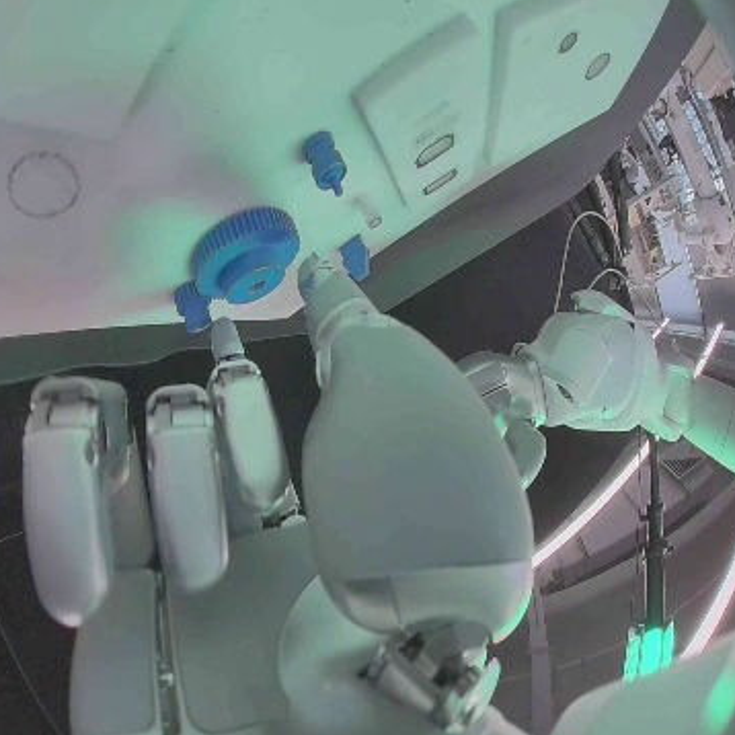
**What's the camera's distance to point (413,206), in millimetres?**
approx. 185 millimetres

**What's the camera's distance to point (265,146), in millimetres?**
approx. 88 millimetres

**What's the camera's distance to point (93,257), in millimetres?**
approx. 72 millimetres

